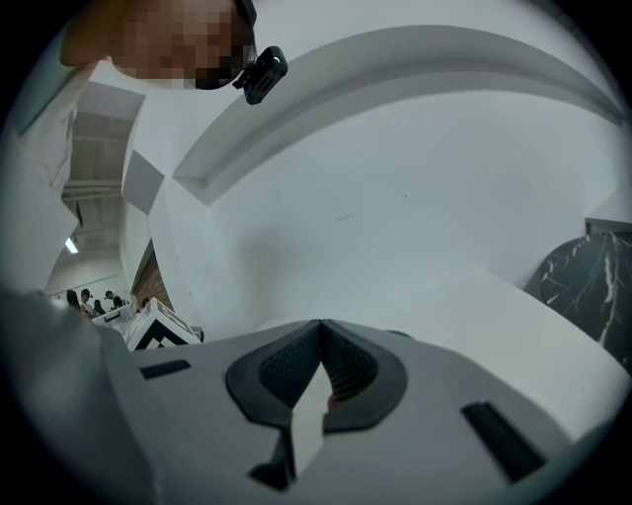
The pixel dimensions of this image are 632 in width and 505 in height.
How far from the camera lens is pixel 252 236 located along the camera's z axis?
0.537 meters

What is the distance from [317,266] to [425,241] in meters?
0.328

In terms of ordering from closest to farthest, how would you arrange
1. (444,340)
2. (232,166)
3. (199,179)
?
1. (444,340)
2. (232,166)
3. (199,179)

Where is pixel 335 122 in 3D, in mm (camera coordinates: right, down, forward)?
(47, -377, 364)

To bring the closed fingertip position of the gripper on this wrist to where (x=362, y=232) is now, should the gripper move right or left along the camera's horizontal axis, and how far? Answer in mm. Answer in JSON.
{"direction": "right", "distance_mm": 130}

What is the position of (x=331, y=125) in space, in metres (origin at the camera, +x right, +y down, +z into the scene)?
(0.036, -0.369, 0.370)

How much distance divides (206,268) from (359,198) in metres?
0.642

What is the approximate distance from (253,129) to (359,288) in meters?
0.672

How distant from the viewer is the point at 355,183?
390 millimetres

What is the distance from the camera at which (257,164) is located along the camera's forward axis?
18.48 inches

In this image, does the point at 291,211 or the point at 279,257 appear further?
the point at 279,257

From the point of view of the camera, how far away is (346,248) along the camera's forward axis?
17.17 inches

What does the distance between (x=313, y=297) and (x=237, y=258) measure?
1.184 feet

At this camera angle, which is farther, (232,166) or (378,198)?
(232,166)

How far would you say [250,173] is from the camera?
19.12 inches

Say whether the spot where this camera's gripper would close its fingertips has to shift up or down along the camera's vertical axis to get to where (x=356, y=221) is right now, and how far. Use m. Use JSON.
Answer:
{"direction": "up", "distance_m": 0.132}

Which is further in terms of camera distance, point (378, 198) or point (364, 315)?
point (364, 315)

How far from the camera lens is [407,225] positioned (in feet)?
1.210

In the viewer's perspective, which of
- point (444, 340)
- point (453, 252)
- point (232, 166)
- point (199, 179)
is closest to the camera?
point (444, 340)

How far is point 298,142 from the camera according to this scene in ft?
1.345

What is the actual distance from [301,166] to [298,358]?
1.563ft

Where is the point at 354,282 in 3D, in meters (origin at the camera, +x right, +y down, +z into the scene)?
(0.107, 0.103, 0.449)

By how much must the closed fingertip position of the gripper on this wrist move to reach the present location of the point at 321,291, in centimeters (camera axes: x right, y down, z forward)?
(1.4, 8.9, 38.5)

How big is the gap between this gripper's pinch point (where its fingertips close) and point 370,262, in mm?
352

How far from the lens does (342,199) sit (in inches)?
16.16

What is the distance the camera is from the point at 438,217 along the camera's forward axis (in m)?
0.336

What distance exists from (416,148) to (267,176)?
0.466 metres
